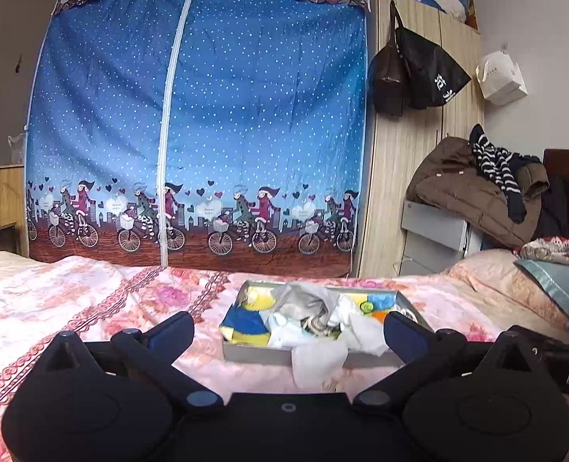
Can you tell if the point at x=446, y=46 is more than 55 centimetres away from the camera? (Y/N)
Y
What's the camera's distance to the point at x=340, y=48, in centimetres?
about 107.7 centimetres
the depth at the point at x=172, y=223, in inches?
about 42.1 inches
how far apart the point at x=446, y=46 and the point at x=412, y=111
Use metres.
about 0.473 metres
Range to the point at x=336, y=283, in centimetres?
about 72.1 centimetres
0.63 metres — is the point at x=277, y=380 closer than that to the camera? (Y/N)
Y
